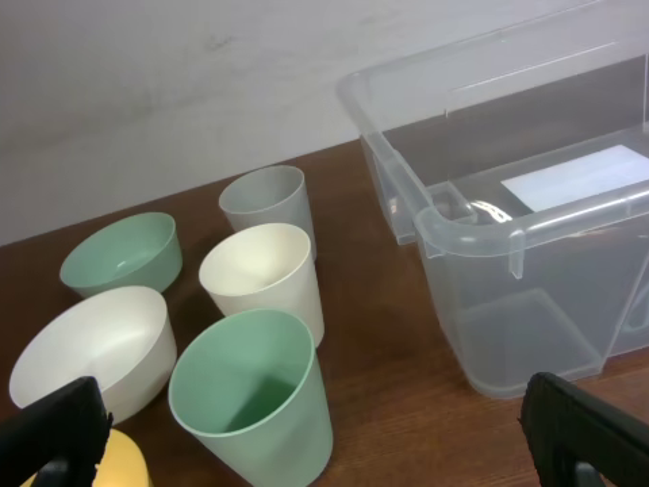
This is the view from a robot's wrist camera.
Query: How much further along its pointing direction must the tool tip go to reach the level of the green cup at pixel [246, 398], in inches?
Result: About 5.2 in
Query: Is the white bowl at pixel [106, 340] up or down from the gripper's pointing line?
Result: Down
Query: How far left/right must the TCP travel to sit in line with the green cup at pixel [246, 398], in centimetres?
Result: 4.4 cm left
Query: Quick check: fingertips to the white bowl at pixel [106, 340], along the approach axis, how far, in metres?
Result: About 0.229 m
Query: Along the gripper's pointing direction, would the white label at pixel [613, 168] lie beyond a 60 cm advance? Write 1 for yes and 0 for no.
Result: 0
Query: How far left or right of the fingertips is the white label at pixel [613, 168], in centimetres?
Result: 26.9 cm right
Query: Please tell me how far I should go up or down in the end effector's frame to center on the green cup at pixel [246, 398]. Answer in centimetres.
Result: 13.3 cm down
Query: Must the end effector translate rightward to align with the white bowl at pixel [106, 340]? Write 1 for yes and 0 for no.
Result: 0
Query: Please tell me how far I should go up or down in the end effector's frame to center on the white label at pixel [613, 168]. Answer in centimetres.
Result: 4.1 cm down
